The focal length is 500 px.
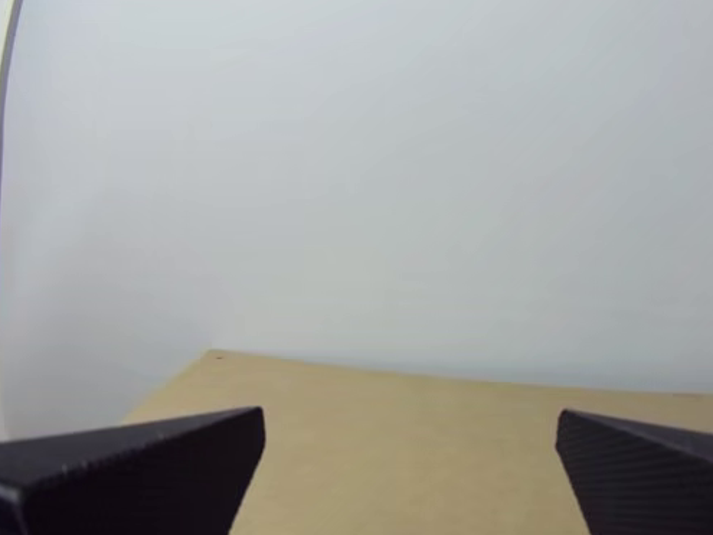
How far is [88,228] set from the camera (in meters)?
0.595

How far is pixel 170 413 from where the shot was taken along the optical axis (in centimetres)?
42.3

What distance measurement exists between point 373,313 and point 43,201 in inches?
19.16

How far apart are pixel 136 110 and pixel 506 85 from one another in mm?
443

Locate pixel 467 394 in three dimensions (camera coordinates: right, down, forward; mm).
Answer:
(118, 137, 517)

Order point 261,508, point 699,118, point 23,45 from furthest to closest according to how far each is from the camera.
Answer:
point 23,45, point 699,118, point 261,508

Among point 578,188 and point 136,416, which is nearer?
point 136,416

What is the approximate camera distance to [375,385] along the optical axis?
527 millimetres

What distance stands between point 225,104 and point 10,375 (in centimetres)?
55.6

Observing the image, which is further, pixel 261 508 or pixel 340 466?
pixel 340 466

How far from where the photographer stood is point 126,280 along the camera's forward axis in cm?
59.9

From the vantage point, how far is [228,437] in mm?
89

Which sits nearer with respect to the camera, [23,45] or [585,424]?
[585,424]

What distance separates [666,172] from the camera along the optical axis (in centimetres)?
50.4

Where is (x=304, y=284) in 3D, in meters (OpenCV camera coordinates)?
(-0.060, 0.020, 0.573)

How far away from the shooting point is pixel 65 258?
0.607 meters

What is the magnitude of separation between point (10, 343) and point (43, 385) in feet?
0.294

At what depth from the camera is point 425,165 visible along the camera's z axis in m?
0.536

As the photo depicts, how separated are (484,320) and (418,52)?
314 mm

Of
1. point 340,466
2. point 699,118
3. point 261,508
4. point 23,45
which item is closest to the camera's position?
point 261,508

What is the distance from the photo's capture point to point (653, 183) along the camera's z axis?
0.509 meters

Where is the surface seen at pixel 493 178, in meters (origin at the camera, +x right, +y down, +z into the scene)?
(0.149, -0.100, 0.530)

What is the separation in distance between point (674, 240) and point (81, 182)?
75.9 centimetres
